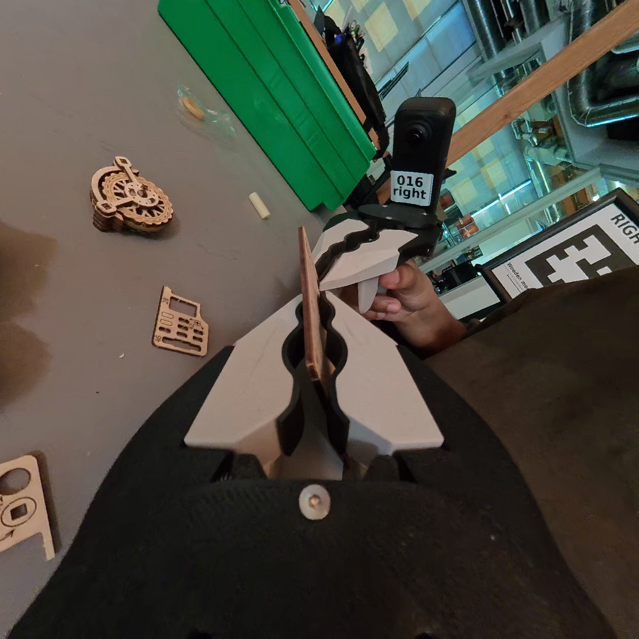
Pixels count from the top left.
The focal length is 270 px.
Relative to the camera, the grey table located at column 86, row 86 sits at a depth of 17.5 centimetres.
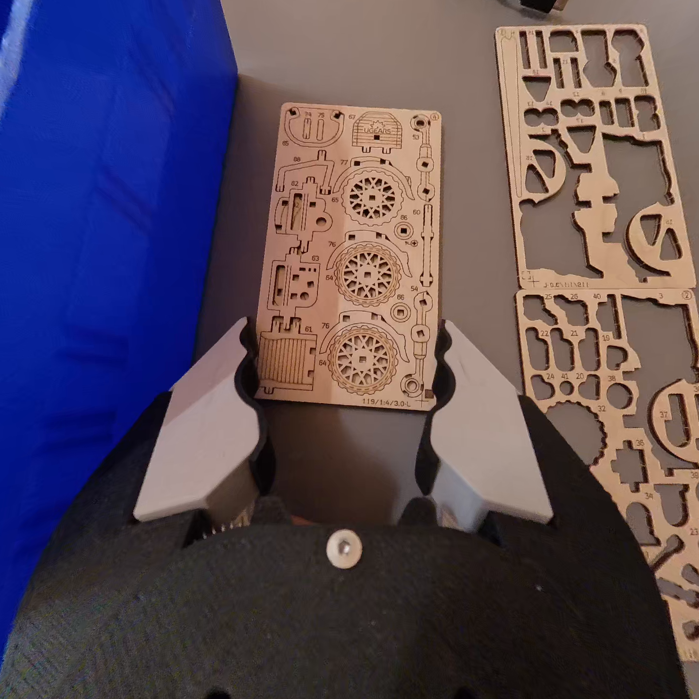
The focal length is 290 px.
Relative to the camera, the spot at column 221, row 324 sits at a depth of 15.3 centimetres.
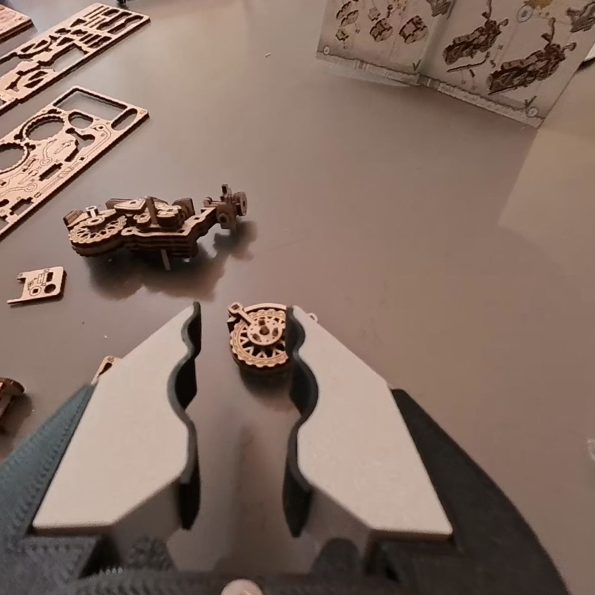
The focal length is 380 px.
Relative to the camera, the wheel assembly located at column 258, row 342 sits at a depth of 16.7 centimetres.
